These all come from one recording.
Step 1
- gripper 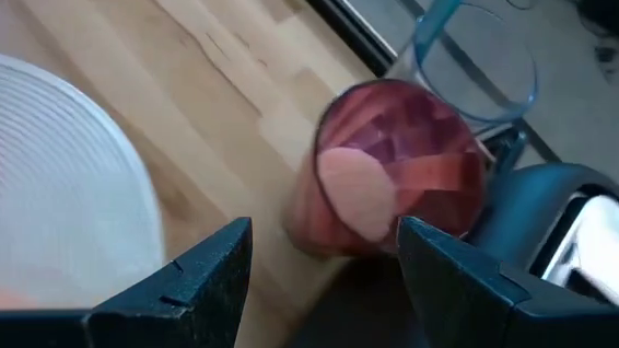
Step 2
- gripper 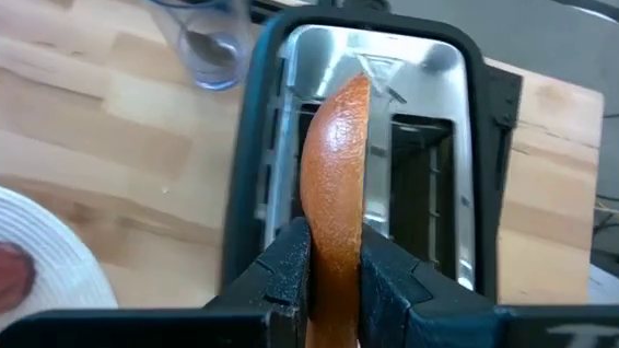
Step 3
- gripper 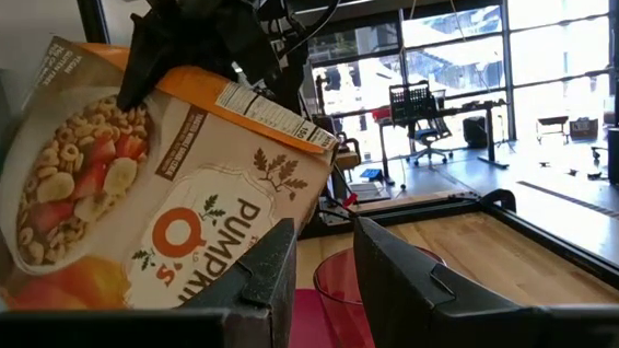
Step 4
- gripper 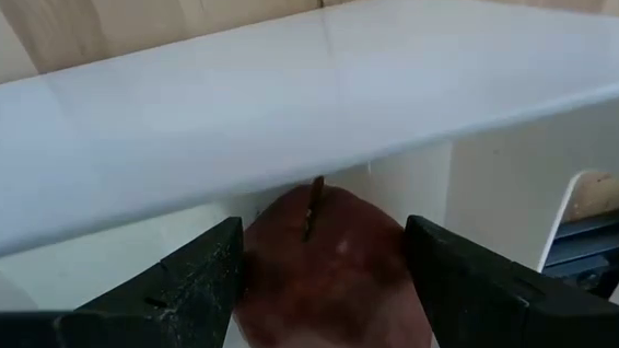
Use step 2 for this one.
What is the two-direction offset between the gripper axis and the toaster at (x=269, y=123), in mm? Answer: Left by 25 mm, up by 21 mm.
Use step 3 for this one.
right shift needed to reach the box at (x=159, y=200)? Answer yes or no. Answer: No.
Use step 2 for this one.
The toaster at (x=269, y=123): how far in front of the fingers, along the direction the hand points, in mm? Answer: 74 mm.
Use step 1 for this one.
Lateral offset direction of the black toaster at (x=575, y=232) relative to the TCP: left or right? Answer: Right.
